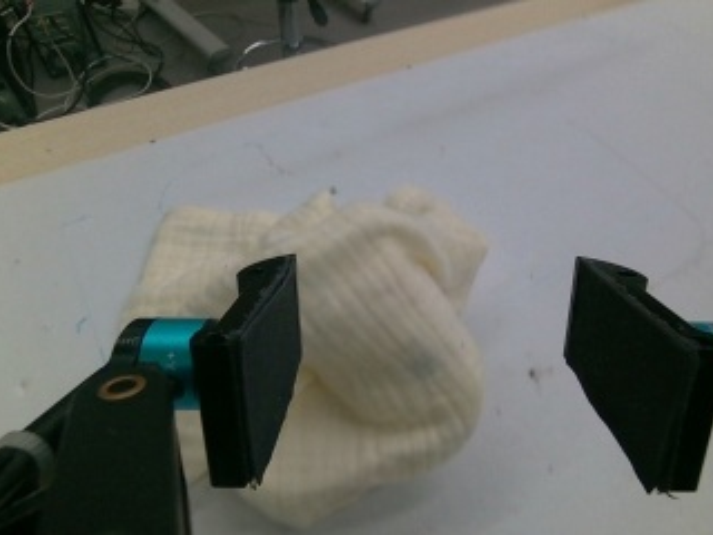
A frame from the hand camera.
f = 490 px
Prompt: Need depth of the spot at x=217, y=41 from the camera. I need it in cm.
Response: I'd say 141.6 centimeters.

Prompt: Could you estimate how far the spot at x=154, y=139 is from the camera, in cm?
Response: 32.4 centimeters from the camera.

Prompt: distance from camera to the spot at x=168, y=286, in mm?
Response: I'd say 250 millimeters.

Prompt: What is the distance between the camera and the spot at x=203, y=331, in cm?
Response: The spot at x=203, y=331 sits about 7.6 centimeters away.

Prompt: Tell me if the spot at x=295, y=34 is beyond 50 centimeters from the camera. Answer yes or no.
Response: Yes.

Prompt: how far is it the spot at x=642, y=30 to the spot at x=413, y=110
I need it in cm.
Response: Straight line: 26.9 centimeters.

